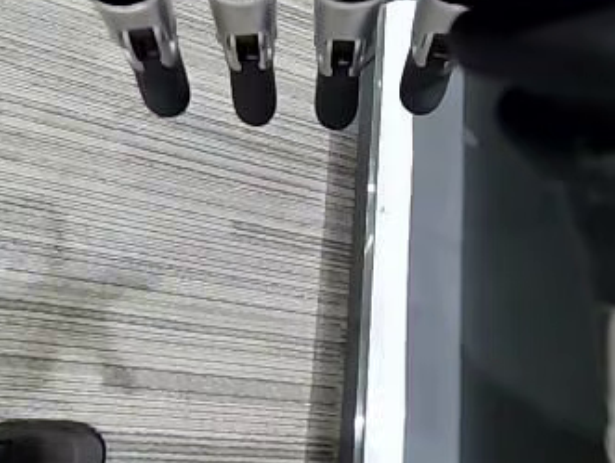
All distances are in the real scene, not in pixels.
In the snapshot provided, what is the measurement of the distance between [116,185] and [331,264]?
0.878ft

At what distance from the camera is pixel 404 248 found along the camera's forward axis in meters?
0.585

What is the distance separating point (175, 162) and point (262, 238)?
5.23 inches

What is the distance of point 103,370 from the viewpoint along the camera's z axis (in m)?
0.601

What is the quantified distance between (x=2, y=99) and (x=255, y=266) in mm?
316

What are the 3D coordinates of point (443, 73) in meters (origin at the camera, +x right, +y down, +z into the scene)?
(0.034, -0.039, 0.143)

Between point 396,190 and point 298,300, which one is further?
point 298,300

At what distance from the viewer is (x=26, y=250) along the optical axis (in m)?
0.600

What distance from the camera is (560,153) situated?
2.17 inches

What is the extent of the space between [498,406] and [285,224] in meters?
0.320

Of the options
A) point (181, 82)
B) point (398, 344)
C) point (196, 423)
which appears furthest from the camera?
point (196, 423)

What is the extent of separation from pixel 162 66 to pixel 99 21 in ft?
1.947

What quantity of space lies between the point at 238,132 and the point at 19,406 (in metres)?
0.375

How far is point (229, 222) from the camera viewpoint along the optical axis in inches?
27.05

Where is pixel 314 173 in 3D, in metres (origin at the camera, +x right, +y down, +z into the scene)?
(0.011, -0.074, 0.745)

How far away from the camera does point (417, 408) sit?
21.78 inches

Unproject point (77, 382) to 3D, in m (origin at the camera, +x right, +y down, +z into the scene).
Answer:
(-0.227, 0.150, 0.590)

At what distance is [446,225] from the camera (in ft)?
2.019

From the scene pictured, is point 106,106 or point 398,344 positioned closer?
point 398,344

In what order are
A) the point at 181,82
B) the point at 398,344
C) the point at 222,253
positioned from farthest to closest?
1. the point at 222,253
2. the point at 398,344
3. the point at 181,82

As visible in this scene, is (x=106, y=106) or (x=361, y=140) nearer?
(x=106, y=106)

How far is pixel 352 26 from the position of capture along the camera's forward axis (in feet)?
0.471

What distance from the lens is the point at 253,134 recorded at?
2.375 feet
